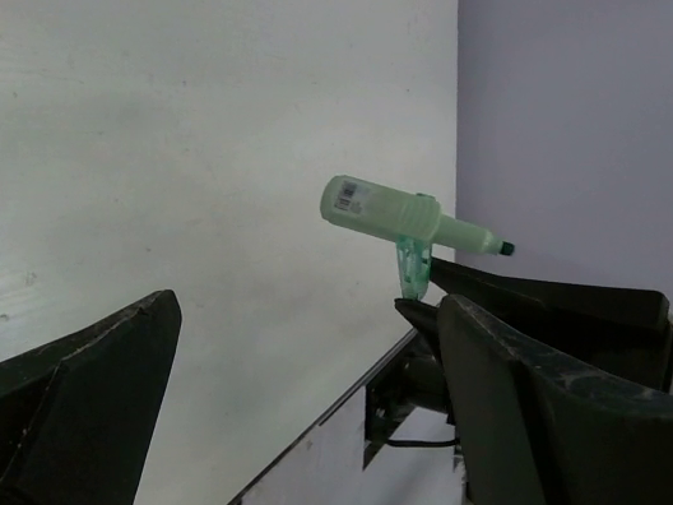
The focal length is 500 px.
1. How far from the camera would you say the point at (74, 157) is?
23.5 centimeters.
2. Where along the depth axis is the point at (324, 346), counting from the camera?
46.3 centimeters.
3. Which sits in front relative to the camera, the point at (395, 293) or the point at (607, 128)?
The point at (395, 293).
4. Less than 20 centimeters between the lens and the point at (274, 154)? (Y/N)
N.
